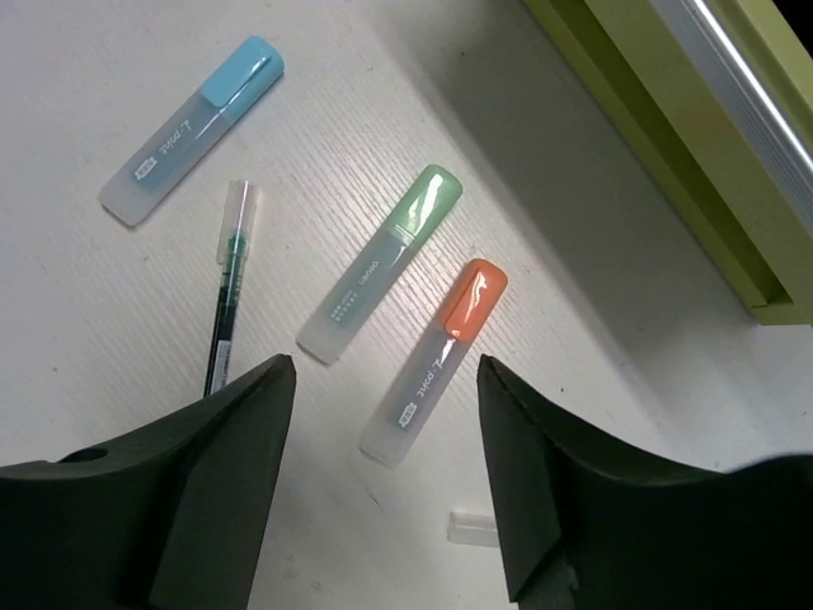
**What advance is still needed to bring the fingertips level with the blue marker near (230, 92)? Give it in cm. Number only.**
16.0

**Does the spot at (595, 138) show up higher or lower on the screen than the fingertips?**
higher

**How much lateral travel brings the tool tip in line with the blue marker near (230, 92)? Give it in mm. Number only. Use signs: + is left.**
83

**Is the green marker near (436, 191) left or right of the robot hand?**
right

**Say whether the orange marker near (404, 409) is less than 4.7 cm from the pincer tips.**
no

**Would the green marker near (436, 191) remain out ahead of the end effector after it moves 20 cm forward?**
no

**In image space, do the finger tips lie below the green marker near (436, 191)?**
yes

